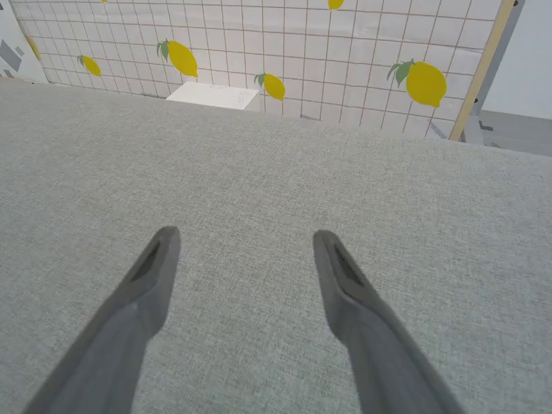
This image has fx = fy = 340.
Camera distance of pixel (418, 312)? Approximately 177 mm.
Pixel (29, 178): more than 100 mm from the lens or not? Yes.
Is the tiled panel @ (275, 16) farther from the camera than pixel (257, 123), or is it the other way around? The tiled panel @ (275, 16) is the farther one.
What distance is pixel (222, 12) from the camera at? 759 mm or so.
